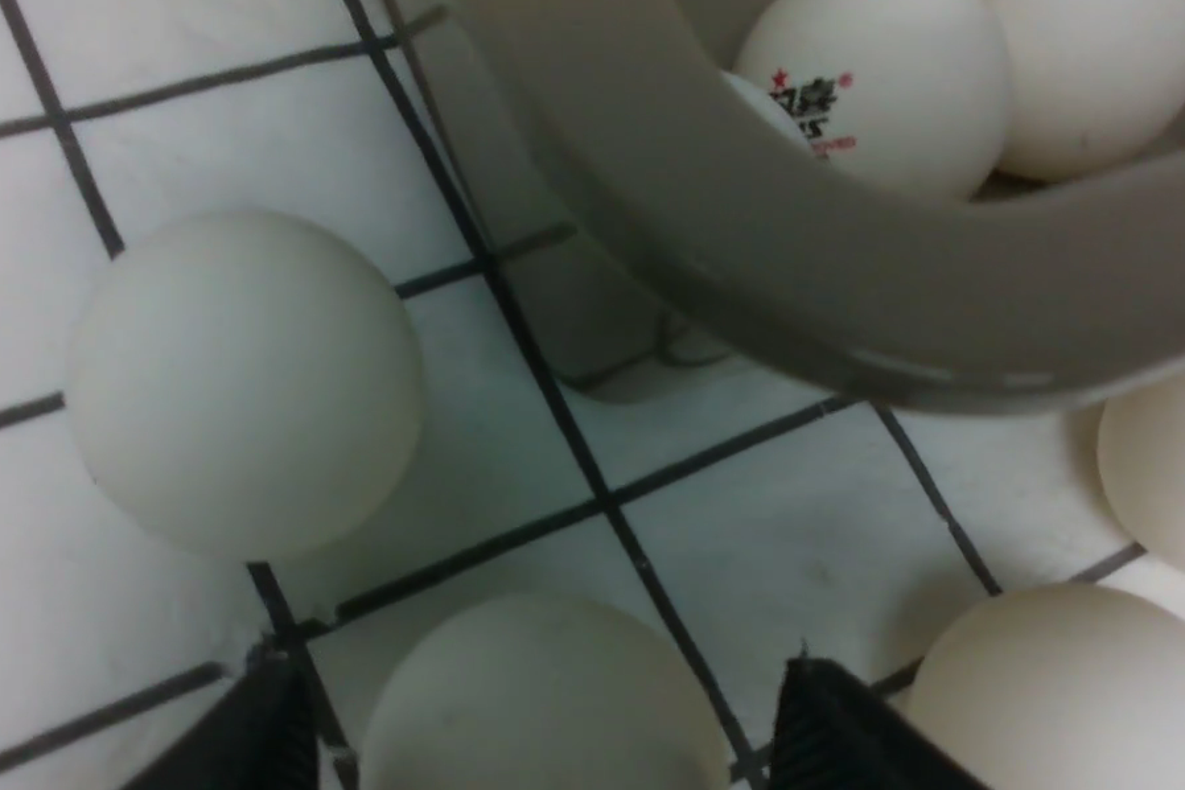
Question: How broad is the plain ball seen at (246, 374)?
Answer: 4 cm

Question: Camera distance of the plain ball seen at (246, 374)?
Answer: 13 cm

